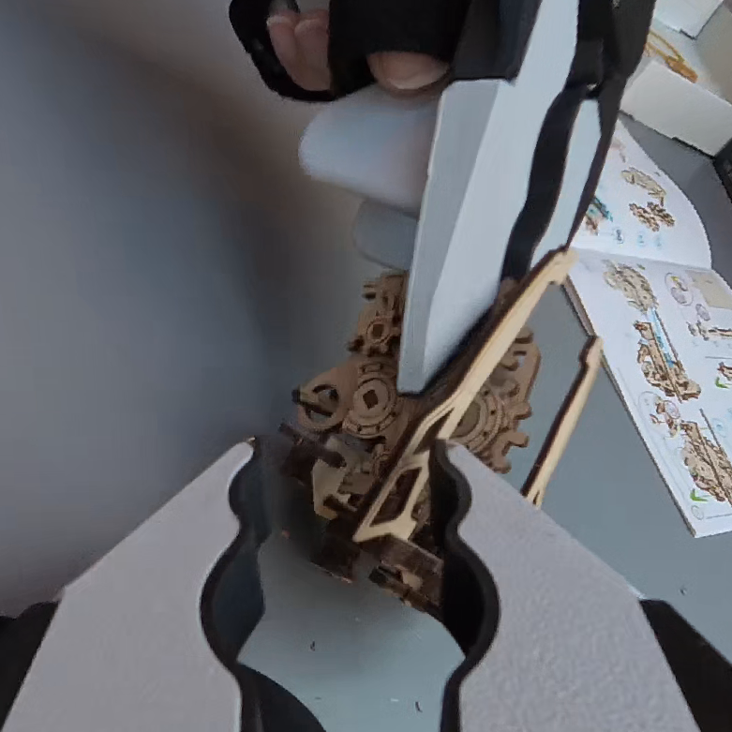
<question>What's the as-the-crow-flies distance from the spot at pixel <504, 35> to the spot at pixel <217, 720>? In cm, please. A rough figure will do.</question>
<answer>15 cm</answer>
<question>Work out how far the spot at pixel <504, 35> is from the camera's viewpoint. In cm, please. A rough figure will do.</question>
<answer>17 cm</answer>
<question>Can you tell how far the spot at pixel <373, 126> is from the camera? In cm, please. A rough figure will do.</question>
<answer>20 cm</answer>
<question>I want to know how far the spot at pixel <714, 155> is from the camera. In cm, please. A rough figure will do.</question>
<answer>56 cm</answer>
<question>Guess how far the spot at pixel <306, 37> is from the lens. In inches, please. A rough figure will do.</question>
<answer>9 in</answer>
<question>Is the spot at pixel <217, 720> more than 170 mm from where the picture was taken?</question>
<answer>no</answer>
